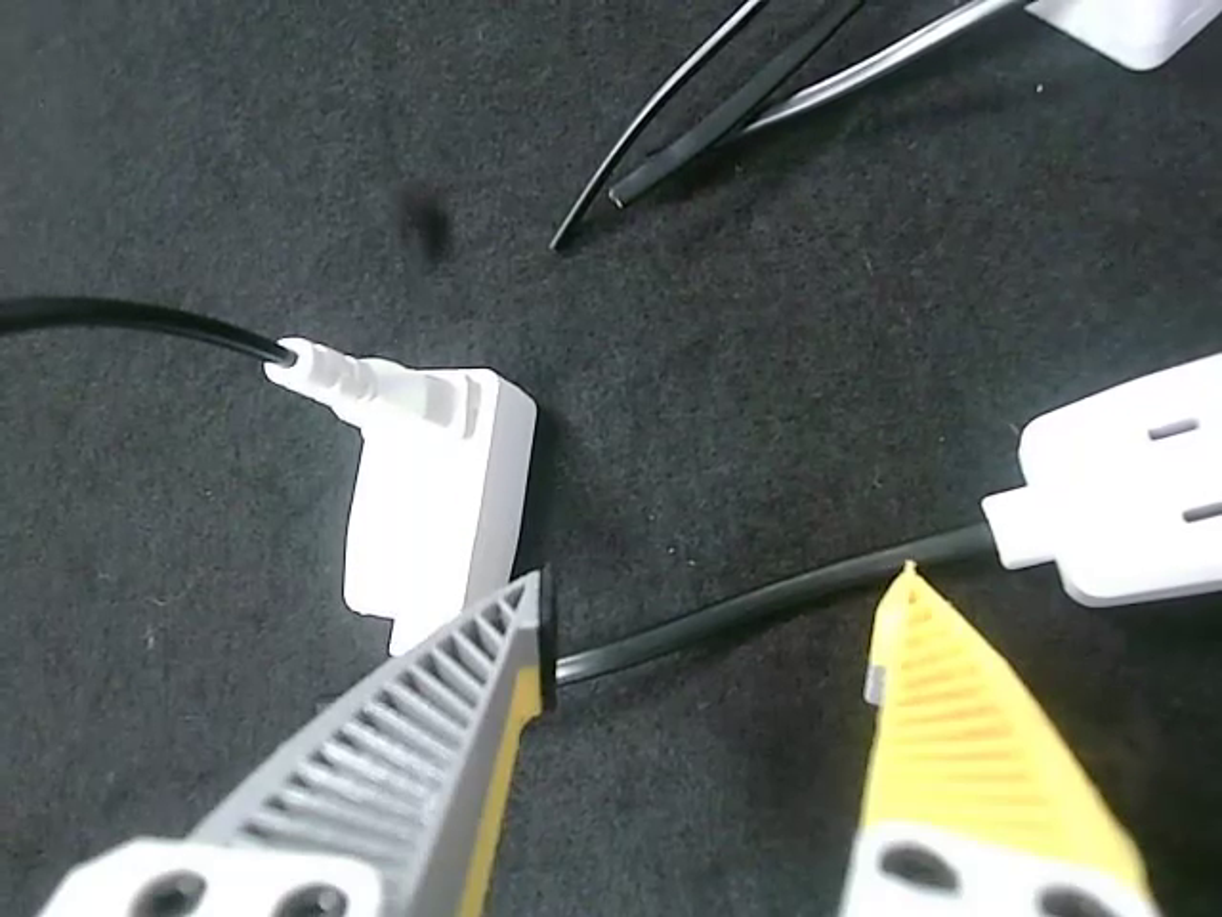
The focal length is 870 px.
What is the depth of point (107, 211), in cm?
25.0
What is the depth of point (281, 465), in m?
0.202
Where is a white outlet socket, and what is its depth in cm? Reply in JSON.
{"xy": [1137, 493], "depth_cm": 11.9}
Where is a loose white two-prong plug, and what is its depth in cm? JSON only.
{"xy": [430, 501], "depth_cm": 16.2}
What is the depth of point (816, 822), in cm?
13.9
